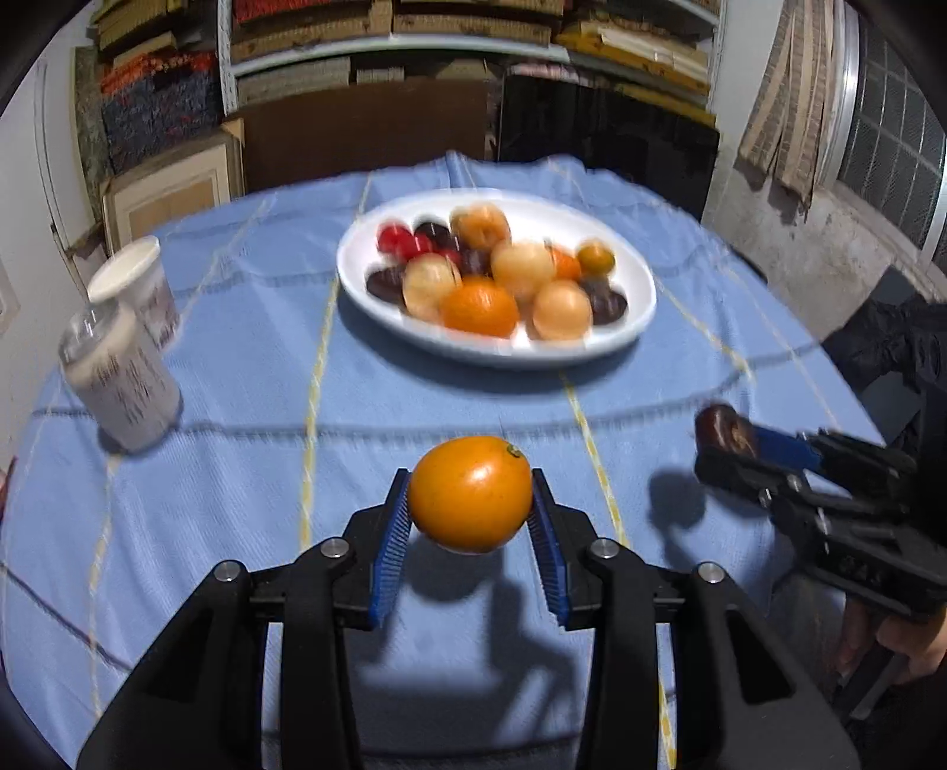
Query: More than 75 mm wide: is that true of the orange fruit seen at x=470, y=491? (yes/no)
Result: No
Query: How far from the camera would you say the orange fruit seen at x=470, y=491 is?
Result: About 9.5 cm
